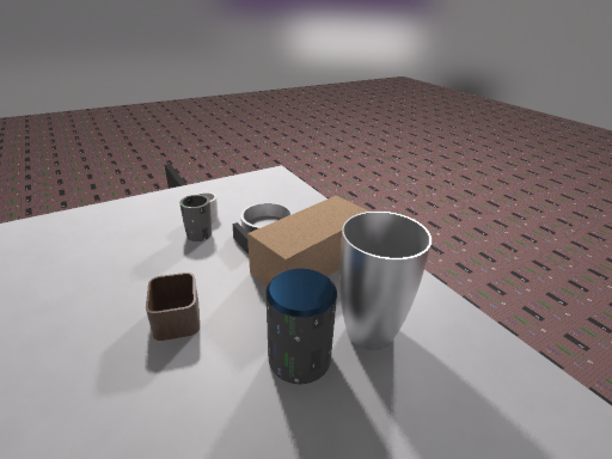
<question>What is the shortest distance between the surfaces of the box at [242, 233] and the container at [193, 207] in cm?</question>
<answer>4 cm</answer>
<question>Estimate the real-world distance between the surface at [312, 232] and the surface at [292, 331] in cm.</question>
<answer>20 cm</answer>
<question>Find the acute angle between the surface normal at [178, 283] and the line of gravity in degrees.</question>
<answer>90°</answer>
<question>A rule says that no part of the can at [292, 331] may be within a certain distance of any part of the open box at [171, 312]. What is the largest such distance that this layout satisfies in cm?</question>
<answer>10 cm</answer>
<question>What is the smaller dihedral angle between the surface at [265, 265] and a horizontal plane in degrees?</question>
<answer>90°</answer>
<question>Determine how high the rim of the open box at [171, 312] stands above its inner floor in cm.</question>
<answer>4 cm</answer>
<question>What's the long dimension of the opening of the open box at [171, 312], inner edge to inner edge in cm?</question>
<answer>6 cm</answer>
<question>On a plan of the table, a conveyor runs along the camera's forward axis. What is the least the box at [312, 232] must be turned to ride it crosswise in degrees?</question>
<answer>43°</answer>
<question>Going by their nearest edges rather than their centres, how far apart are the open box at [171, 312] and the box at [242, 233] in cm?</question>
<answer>12 cm</answer>
